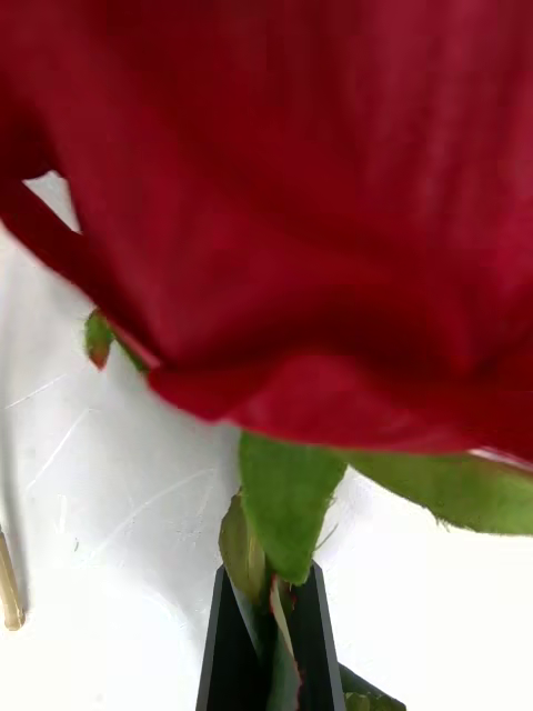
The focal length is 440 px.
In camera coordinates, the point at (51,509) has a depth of 10.8 centimetres.
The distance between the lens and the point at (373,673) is 12.2 centimetres.
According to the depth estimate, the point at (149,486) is 10.5 centimetres from the camera.
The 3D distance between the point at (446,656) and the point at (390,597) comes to 2.7 centimetres.
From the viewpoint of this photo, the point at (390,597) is 11.5 centimetres away.
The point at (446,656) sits 12.0 centimetres from the camera.
